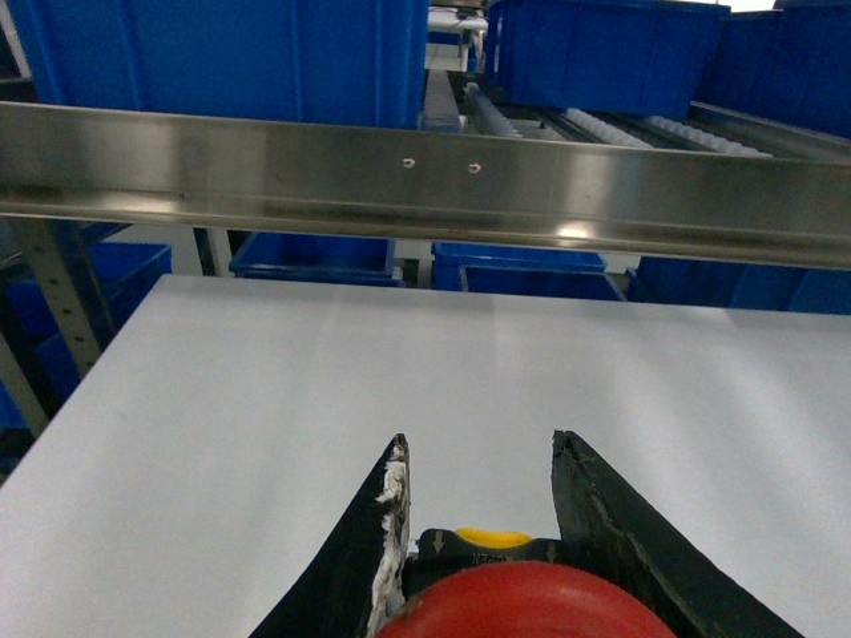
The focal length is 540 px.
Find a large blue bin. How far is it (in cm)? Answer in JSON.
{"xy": [628, 56], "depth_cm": 87.4}
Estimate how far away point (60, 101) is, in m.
0.438
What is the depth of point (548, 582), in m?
0.064
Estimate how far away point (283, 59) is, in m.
0.425
